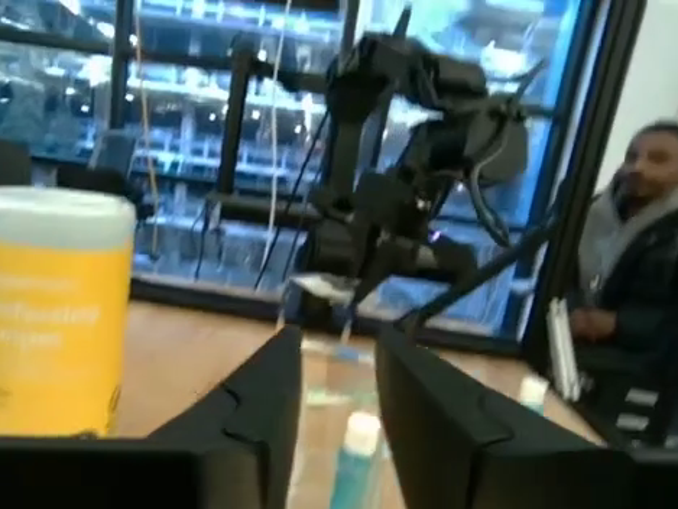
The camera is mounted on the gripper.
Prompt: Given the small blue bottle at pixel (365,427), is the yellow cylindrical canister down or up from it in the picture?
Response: up

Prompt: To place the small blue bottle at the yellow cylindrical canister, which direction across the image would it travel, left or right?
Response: left

